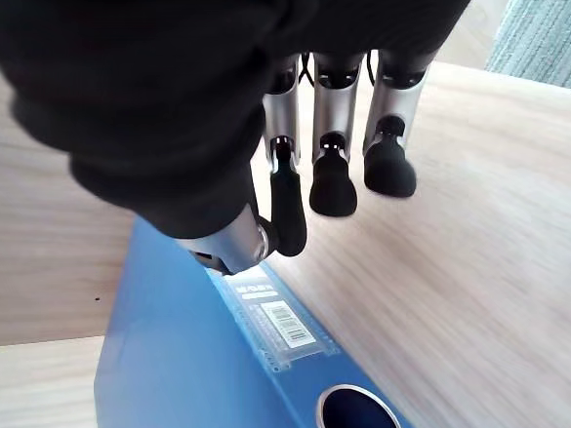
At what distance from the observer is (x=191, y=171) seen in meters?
0.060

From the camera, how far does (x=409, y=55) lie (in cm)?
9.5

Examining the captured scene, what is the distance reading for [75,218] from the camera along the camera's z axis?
0.284 metres

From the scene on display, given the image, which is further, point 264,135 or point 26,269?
point 26,269

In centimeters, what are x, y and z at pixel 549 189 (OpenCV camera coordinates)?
(9.0, -0.8, 11.2)

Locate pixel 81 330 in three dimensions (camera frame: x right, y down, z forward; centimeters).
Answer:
(-22.8, 13.0, 32.4)

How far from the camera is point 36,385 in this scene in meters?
0.254

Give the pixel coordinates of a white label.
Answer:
[283, 323]

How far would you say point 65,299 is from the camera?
305mm

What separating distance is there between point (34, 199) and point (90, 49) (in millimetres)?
293

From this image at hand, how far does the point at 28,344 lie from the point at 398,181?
1.259ft

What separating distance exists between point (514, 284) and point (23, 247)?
1.167 ft

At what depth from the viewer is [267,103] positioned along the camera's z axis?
13.7 cm

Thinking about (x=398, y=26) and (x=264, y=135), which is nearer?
(x=398, y=26)

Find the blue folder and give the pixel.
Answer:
(183,375)

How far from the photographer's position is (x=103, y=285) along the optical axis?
1.051ft

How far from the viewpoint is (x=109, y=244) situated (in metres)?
0.307

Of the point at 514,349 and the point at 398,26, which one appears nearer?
the point at 398,26

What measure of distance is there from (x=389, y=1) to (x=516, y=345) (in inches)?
4.08
